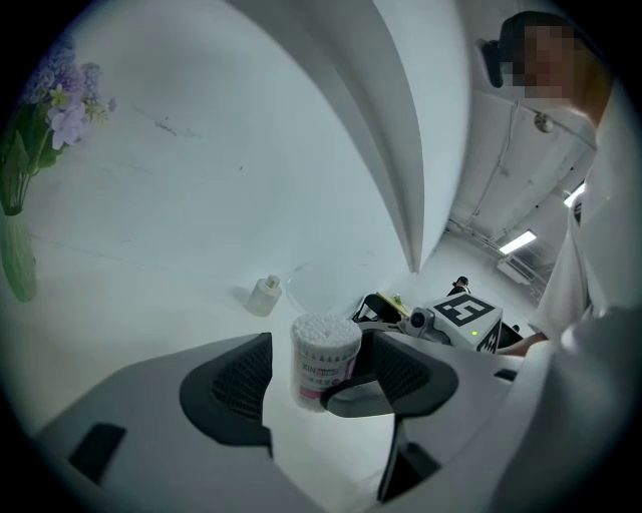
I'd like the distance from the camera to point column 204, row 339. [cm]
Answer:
20.8
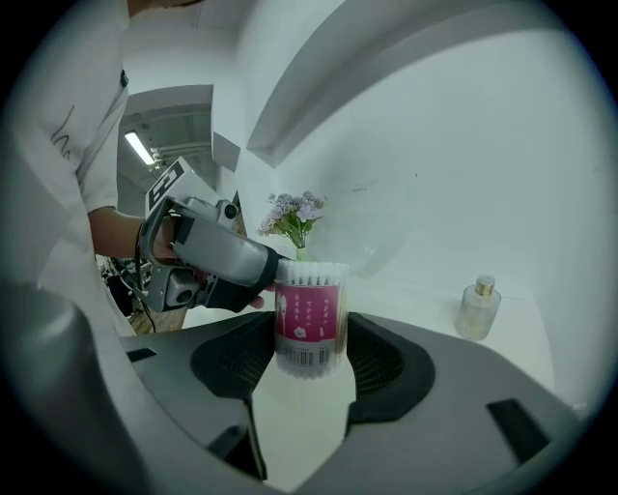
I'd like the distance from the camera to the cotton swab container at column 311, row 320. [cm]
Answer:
7.7
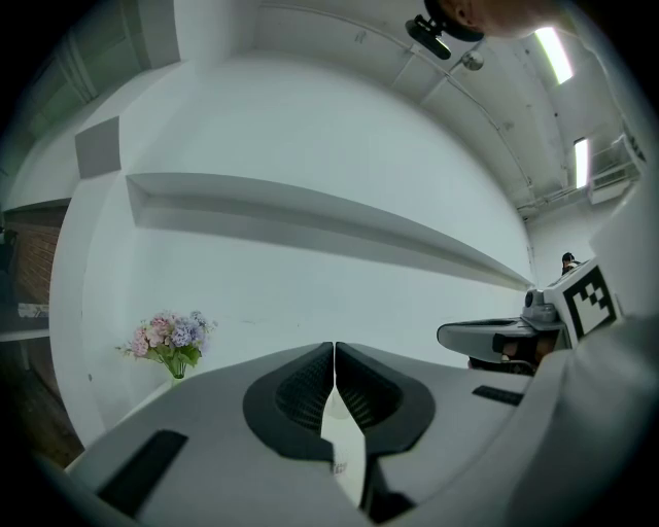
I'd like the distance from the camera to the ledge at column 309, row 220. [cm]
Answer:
61.9
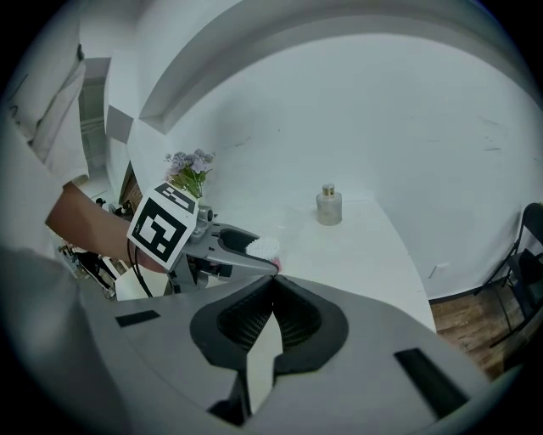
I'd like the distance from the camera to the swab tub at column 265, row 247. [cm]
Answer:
19.2
